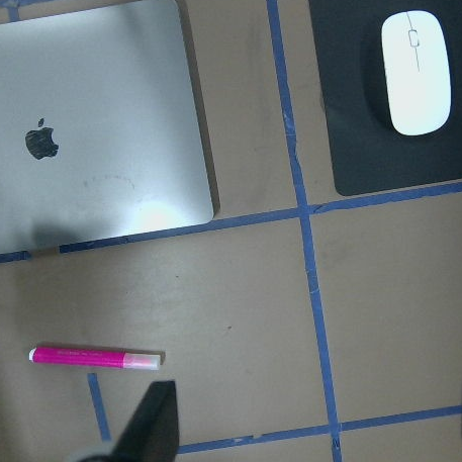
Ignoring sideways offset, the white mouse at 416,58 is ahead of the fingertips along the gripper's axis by 0.284 m.
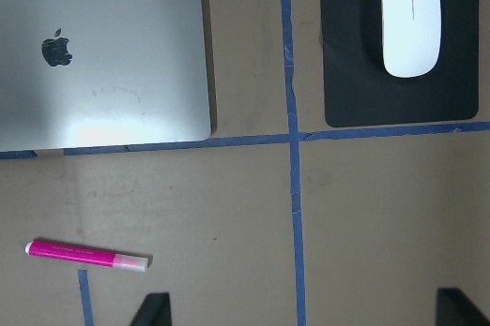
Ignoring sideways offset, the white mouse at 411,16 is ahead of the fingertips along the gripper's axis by 0.284 m.
